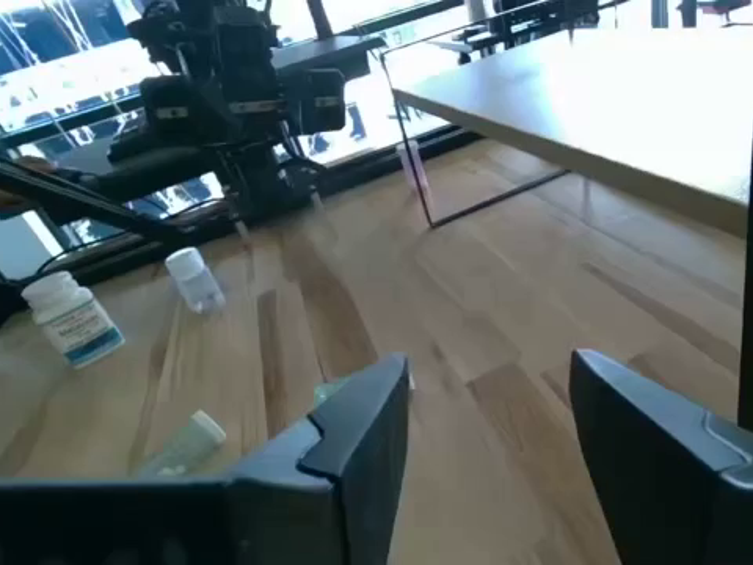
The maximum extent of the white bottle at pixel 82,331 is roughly 0.088m.
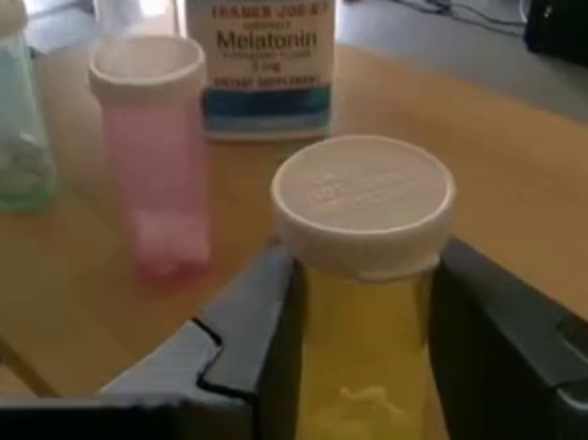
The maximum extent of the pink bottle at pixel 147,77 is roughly 0.063m.
